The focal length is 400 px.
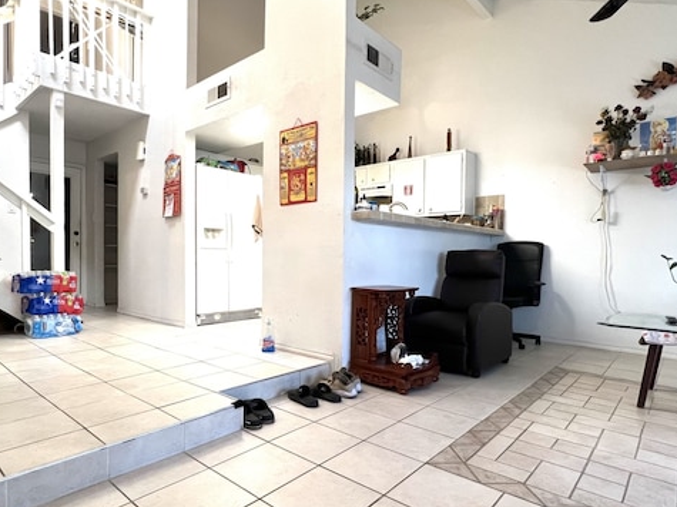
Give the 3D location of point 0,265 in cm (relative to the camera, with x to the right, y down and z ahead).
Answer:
(-344, 13, 390)

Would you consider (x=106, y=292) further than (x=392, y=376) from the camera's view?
Yes

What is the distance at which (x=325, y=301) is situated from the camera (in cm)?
303

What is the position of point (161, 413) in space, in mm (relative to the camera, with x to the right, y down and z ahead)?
(-865, 783, 1873)

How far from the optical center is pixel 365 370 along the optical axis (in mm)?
2830

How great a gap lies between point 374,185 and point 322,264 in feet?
10.3

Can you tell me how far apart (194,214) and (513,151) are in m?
3.88

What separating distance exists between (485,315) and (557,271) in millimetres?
2104

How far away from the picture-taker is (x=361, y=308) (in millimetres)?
2893

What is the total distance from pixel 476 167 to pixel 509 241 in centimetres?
106

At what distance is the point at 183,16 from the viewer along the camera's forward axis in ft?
14.6

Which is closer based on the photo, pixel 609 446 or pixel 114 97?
pixel 609 446

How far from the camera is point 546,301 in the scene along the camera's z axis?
4.78 meters

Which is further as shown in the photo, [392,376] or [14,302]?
[14,302]

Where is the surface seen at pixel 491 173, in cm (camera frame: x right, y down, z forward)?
(193, -102, 521)

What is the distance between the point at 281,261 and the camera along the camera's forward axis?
337 cm

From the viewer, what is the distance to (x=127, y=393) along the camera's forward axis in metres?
2.15

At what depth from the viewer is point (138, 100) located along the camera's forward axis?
478cm

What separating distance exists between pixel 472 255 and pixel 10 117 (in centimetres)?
533

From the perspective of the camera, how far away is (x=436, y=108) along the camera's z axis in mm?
5751

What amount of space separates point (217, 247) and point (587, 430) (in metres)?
3.77

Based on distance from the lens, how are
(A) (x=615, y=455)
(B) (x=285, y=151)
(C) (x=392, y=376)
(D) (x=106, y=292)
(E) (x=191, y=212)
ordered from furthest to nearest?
(D) (x=106, y=292) → (E) (x=191, y=212) → (B) (x=285, y=151) → (C) (x=392, y=376) → (A) (x=615, y=455)

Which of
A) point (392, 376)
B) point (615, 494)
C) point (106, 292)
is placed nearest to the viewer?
point (615, 494)
